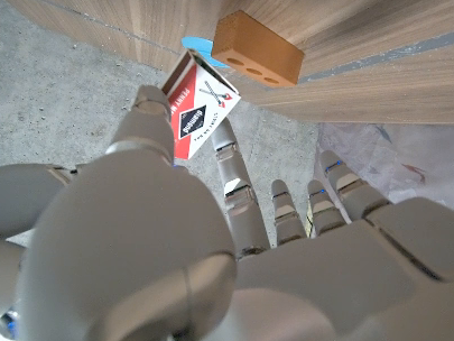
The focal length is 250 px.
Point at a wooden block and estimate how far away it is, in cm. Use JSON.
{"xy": [250, 48], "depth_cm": 27.0}
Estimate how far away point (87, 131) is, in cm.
62.6
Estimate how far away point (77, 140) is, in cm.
62.0
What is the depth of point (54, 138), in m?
0.603
